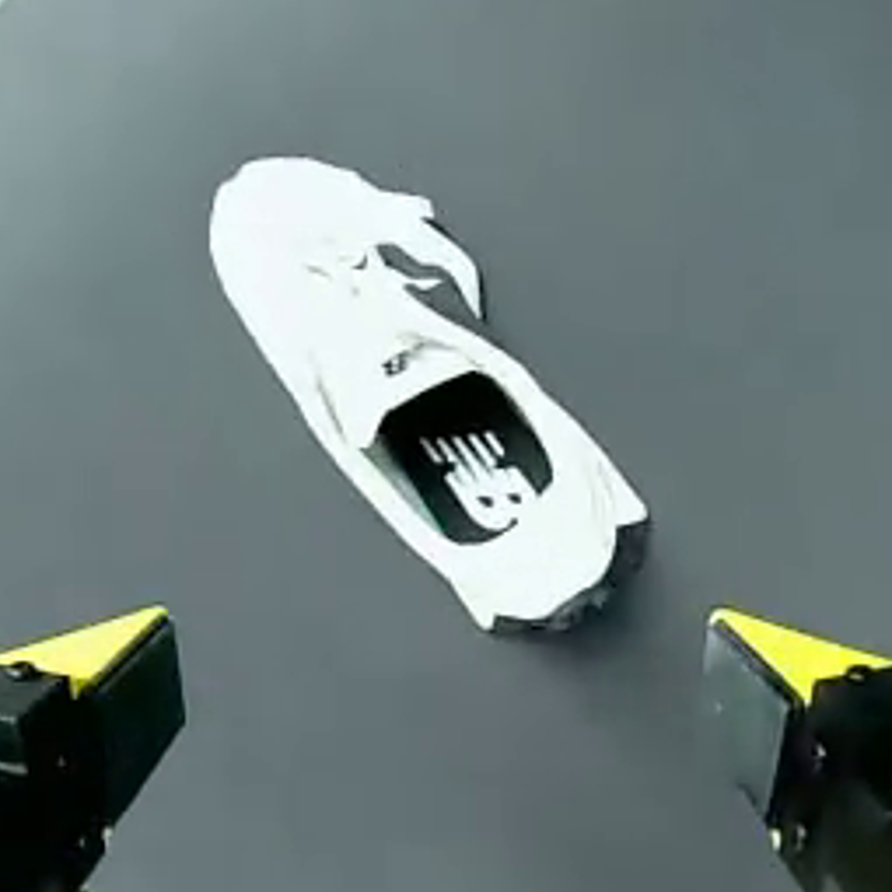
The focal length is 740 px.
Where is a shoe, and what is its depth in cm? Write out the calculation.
Pixel: (358, 299)
Endpoints: (330, 451), (488, 340)
Apparent span = √((488 - 330)² + (451 - 340)²) = 193 px
Physical span ≈ 7.5 cm
Depth = focal length × physical span / apparent span = 740 × 7.5 / 193 = 28.8 cm
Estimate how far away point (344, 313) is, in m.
0.297
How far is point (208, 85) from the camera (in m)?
0.499
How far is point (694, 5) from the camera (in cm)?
40.4
